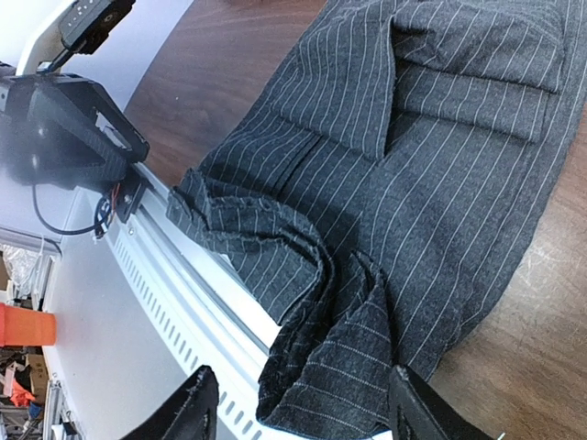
direct distance the spot at pixel column 356, row 278–the spot at pixel column 122, row 53 (millimetres): 592
the spot at pixel column 505, row 183 z distance from camera (millimetres): 149
the spot at pixel column 392, row 124 depth from viewpoint (millimetres): 193
d(the spot at pixel column 392, row 124, the spot at pixel column 315, row 266) (millimetres): 105
distance camera to the spot at pixel column 431, row 230 (millimetres): 156
the spot at pixel column 356, row 278 camera range (millimetres): 180
Euclidean distance the spot at pixel column 505, row 183 to the spot at pixel column 402, row 373 (millimetres): 128
